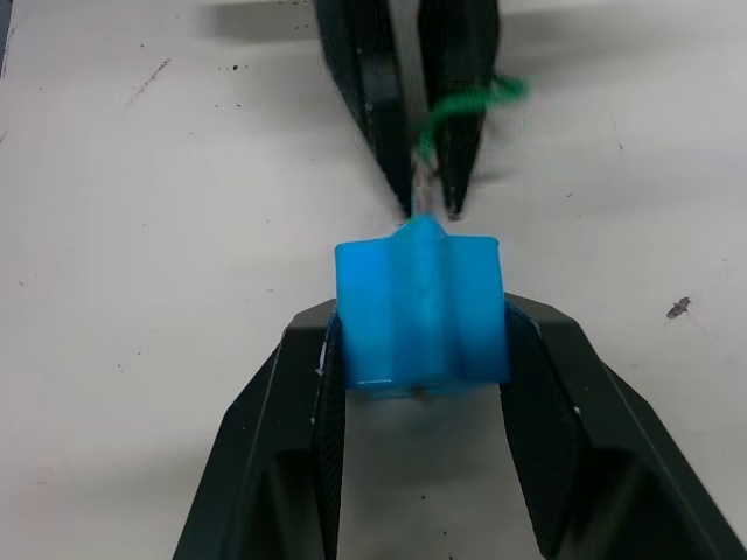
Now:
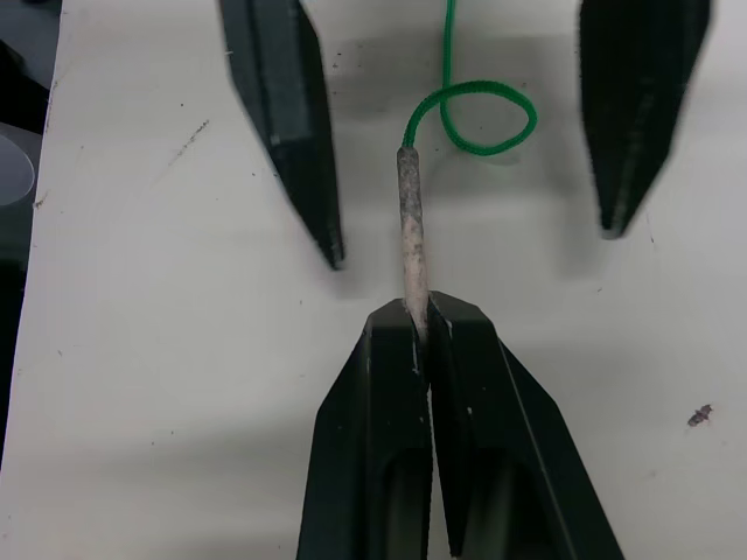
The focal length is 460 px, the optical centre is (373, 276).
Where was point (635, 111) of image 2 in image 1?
moved
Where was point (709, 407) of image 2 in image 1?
[687, 300]
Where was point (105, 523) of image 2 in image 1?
[67, 446]
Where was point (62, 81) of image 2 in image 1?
[19, 29]
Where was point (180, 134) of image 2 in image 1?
[141, 73]
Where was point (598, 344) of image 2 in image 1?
[571, 244]
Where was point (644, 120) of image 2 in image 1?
moved
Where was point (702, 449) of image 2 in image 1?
[682, 340]
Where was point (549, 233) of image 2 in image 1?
[516, 143]
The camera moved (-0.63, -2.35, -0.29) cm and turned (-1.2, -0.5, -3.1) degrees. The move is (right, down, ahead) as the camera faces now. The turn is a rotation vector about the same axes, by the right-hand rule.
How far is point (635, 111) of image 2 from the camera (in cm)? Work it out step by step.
In image 1: it moved, so can't triangulate
Depth ≈ 8.4 cm
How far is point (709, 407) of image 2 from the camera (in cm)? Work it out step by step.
In image 1: (687, 300)
Lens distortion: small
Without the rotation = (687, 300) rotated by (1.2, 0.5, 3.1) degrees = (691, 308)
Shift in y = 308 - 407 = -99 px
Pixels from centre = 308 - 276 = 32 px
Depth = (focal length × move down - pixels from centre × move ahead) / shift = (460 × (-2.35) - 32 × (-0.29)) / (-99) = (-1081 - (-9.28)) / (-99) = -1071.72 / (-99) = 10.8 cm
